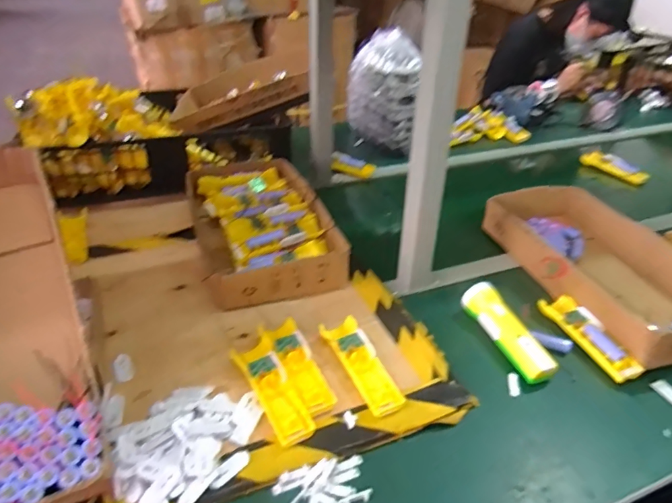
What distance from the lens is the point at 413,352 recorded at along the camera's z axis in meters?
0.679

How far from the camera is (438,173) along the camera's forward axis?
70.9 centimetres

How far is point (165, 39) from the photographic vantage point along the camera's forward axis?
227.5 cm

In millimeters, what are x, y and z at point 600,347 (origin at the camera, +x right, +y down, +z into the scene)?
(377, 137, 676)

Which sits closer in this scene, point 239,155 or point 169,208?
point 169,208

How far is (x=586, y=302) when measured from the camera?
745 millimetres

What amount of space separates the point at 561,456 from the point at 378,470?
220mm

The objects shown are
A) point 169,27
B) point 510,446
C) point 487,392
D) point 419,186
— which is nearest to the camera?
point 510,446

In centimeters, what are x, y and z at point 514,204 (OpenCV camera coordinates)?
(37.2, -9.9, 98.5)

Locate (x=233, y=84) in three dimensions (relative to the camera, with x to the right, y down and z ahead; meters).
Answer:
(-0.280, -0.456, 1.292)

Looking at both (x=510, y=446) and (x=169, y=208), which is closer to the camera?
(x=510, y=446)

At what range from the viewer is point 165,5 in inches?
87.28

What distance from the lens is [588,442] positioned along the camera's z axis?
57.6 cm

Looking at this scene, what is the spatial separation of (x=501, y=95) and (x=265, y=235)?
1140mm

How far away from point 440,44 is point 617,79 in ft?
6.045

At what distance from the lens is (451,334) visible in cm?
72.5

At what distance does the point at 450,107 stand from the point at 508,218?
300mm

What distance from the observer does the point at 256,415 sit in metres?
0.580

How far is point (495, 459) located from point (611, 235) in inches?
23.25

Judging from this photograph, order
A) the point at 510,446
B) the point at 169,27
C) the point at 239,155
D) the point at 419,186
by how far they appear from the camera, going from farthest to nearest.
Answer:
the point at 169,27 → the point at 239,155 → the point at 419,186 → the point at 510,446

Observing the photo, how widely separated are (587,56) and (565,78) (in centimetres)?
50.8

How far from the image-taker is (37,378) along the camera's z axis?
22.43 inches

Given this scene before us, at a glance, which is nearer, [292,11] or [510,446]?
[510,446]
